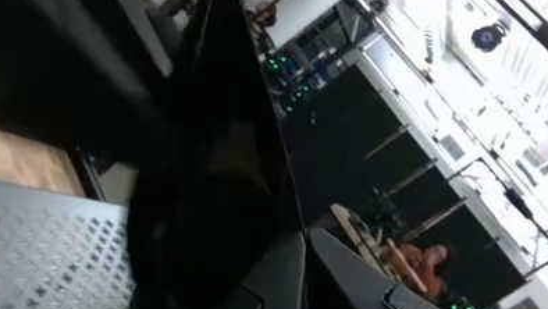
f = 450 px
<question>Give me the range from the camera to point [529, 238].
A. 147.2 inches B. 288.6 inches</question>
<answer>A</answer>
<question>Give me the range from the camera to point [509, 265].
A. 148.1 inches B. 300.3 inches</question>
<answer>A</answer>
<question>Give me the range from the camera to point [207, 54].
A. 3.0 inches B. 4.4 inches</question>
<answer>B</answer>
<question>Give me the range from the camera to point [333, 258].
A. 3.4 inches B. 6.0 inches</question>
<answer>A</answer>
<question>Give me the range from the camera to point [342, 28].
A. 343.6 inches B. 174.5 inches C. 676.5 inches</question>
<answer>B</answer>
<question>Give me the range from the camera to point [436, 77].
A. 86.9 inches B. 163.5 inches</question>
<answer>B</answer>
